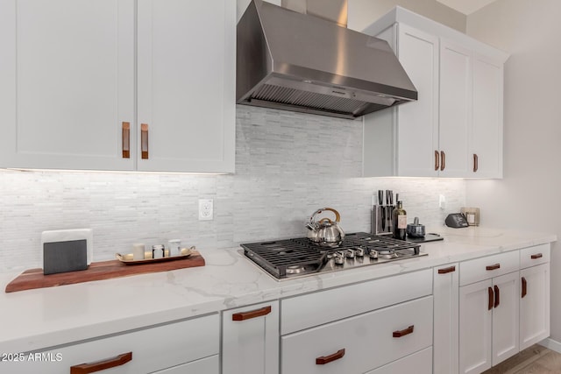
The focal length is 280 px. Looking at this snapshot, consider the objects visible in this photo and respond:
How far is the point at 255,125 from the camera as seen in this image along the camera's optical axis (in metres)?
1.72

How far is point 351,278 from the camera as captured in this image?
1.20 meters

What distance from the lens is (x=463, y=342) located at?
1614 millimetres

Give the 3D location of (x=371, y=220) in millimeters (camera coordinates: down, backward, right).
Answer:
(255, -2133, 694)

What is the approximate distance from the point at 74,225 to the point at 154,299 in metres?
0.68

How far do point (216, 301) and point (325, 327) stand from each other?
19.7 inches

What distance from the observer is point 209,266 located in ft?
4.31

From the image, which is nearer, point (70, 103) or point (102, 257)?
point (70, 103)

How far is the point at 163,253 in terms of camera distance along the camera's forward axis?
53.0 inches

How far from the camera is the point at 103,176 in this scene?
1354 millimetres

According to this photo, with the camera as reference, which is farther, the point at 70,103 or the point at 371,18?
the point at 371,18

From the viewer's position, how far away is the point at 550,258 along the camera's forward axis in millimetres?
2186

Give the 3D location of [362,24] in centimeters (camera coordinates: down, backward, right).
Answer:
(-124, -212, 62)

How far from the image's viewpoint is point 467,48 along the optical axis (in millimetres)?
2115

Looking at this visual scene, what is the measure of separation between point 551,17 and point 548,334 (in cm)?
244

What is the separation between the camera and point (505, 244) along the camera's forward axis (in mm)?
1795

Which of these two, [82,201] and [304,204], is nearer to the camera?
[82,201]

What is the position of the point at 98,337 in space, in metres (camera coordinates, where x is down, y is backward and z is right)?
(0.44, -0.81, -0.53)

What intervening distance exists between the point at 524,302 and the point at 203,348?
7.30 feet

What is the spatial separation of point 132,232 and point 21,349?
731 mm

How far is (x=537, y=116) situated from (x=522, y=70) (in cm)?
42

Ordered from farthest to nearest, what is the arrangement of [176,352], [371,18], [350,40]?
[371,18]
[350,40]
[176,352]

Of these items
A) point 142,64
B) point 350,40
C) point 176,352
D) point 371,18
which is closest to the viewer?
point 176,352
